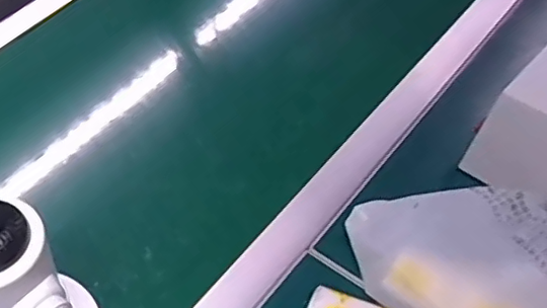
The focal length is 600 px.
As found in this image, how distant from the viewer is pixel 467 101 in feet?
3.17

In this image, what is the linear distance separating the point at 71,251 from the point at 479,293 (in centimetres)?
34.1

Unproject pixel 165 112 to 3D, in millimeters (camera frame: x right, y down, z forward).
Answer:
(-122, -46, 670)

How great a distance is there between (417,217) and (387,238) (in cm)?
3.6

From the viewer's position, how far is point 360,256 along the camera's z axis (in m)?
0.54

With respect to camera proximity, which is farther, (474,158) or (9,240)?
(474,158)

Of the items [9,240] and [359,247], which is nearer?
[9,240]

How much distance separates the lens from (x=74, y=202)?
0.57 m

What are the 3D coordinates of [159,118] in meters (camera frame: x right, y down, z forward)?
(-0.128, -0.040, 0.665)

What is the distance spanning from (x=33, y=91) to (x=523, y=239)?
117.9 centimetres

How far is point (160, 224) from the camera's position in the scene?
1.865 feet

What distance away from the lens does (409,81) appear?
3.204 feet

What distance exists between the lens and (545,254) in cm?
54.4

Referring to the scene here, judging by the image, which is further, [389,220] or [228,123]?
[228,123]

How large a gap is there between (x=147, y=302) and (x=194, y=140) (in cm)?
20.3

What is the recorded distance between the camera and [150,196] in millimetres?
591

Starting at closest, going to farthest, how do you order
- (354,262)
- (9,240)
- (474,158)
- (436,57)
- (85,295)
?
(9,240) → (85,295) → (354,262) → (474,158) → (436,57)

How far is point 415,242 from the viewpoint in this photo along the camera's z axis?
0.53 m

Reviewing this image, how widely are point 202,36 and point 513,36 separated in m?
1.72

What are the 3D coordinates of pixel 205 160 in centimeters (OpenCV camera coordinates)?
(-7.4, 0.7, 63.9)

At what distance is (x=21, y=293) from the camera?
36.8 cm

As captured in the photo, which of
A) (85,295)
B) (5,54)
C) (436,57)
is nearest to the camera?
(85,295)

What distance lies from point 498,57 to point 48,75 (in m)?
0.97
